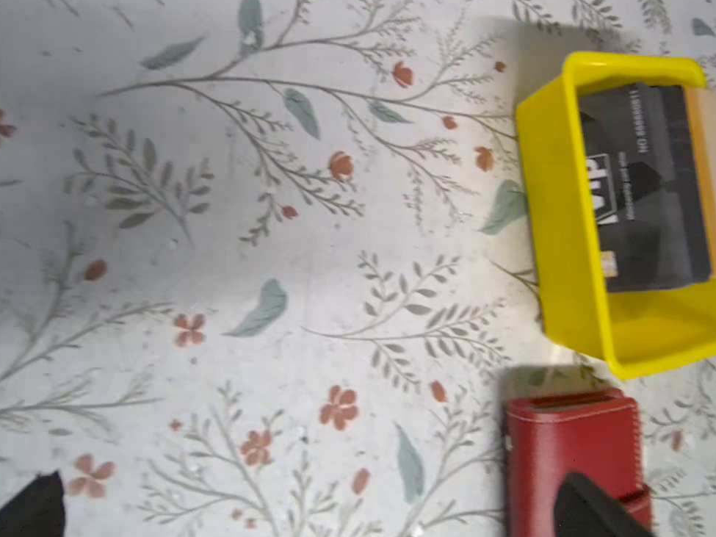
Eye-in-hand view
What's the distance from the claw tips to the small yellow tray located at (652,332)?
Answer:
0.212m
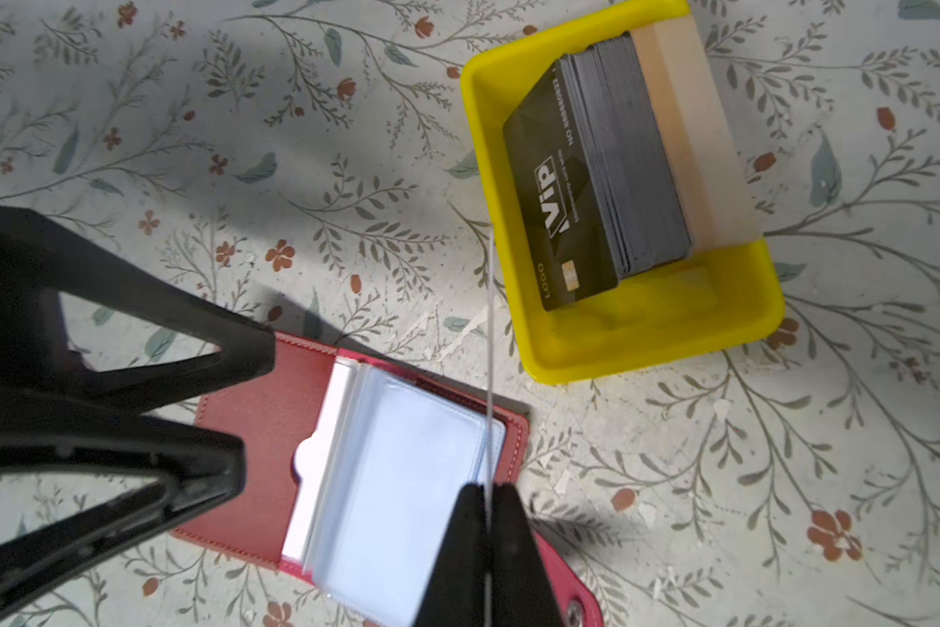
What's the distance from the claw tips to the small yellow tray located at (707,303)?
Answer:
0.140m
